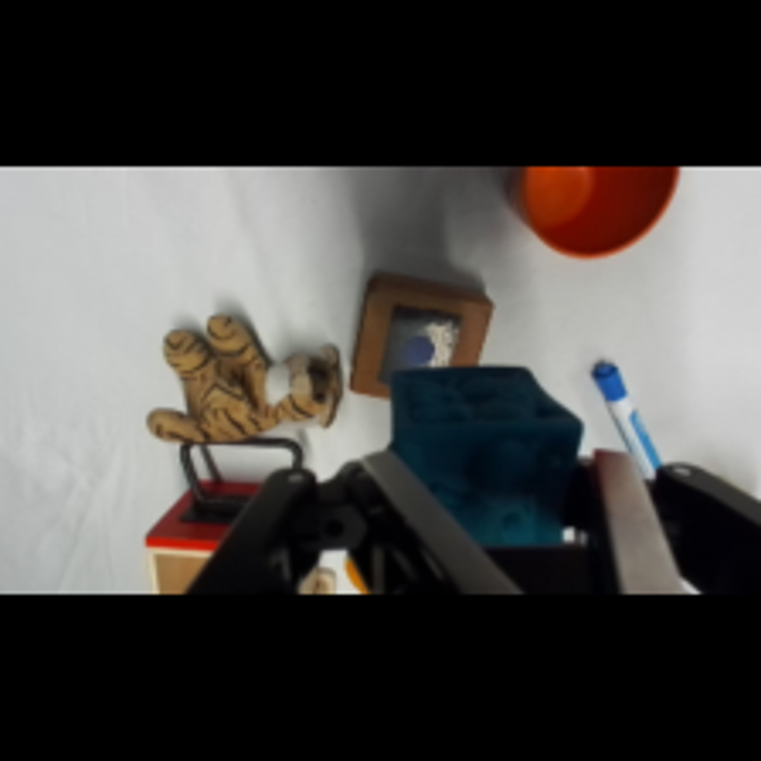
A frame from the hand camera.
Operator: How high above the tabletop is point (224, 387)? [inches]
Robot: About 2.7 inches
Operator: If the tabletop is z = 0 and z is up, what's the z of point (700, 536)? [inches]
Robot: About 9.4 inches
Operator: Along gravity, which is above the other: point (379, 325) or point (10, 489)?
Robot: Point (379, 325)
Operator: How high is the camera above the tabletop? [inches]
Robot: About 12.7 inches
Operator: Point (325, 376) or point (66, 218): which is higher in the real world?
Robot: Point (325, 376)
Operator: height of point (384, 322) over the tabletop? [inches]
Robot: About 1.5 inches
